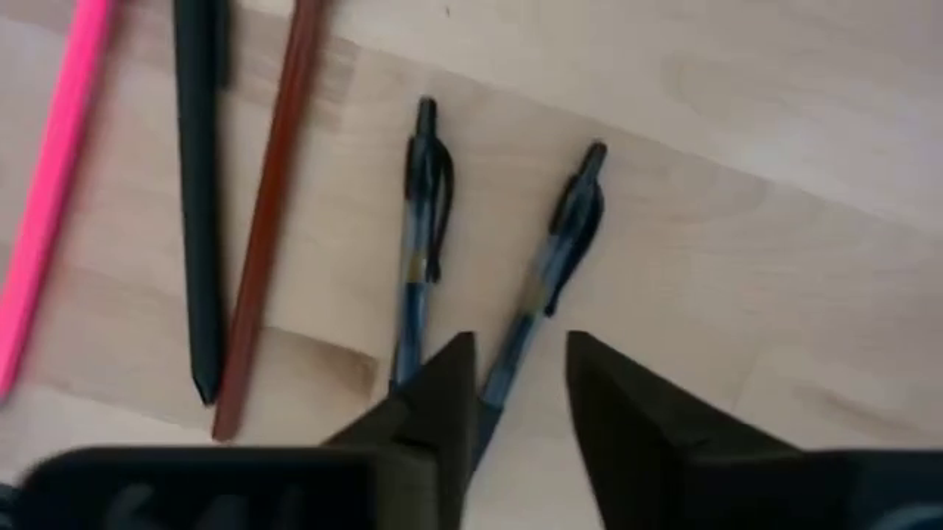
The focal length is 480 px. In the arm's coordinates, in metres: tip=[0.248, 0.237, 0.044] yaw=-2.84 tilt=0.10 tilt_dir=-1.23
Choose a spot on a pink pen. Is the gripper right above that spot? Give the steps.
Pink pen: pixel (21, 318)
Where the gripper would land: (507, 290)
Gap right in the picture ≈ -0.151 m
Gap up in the picture ≈ -0.008 m
Picture right, in the arm's axes = (cos(yaw), sin(yaw)) = (cos(-2.84), sin(-2.84)) = (-0.955, -0.297)
Picture up, in the arm's axes = (-sin(yaw), cos(yaw)) = (0.297, -0.955)
Move = gap right · picture right + gap up · picture up = -0.151 · (-0.955, -0.297) + (-0.008) · (0.297, -0.955) = (0.142, 0.052) m
Goal = tip + move = (0.248, 0.237) + (0.142, 0.052) = (0.390, 0.289) m
Distance to move = √(0.142² + 0.052²) = 0.151 m
Lined up (within 0.02 m)? 0.151 ≥ 0.02, so no
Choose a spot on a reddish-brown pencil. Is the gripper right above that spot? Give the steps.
Reddish-brown pencil: pixel (305, 39)
Where the gripper would land: (507, 290)
Gap right in the picture ≈ -0.057 m
Gap up in the picture ≈ 0.072 m
Picture right, in the arm's axes = (cos(yaw), sin(yaw)) = (cos(-2.84), sin(-2.84)) = (-0.955, -0.297)
Picture up, in the arm's axes = (-sin(yaw), cos(yaw)) = (0.297, -0.955)
Move = gap right · picture right + gap up · picture up = -0.057 · (-0.955, -0.297) + 0.072 · (0.297, -0.955) = (0.076, -0.052) m
Goal = tip + move = (0.248, 0.237) + (0.076, -0.052) = (0.324, 0.185) m
Distance to move = √(0.076² + (-0.052)²) = 0.092 m
Lined up (within 0.02 m)? 0.092 ≥ 0.02, so no
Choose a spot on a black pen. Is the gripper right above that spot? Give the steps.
Black pen: pixel (204, 43)
Where the gripper would land: (507, 290)
Gap right in the picture ≈ -0.086 m
Gap up in the picture ≈ 0.072 m
Picture right, in the arm's axes = (cos(yaw), sin(yaw)) = (cos(-2.84), sin(-2.84)) = (-0.955, -0.297)
Picture up, in the arm's axes = (-sin(yaw), cos(yaw)) = (0.297, -0.955)
Move = gap right · picture right + gap up · picture up = -0.086 · (-0.955, -0.297) + 0.072 · (0.297, -0.955) = (0.104, -0.043) m
Goal = tip + move = (0.248, 0.237) + (0.104, -0.043) = (0.352, 0.194) m
Distance to move = √(0.104² + (-0.043)²) = 0.113 m
Lined up (within 0.02 m)? 0.113 ≥ 0.02, so no
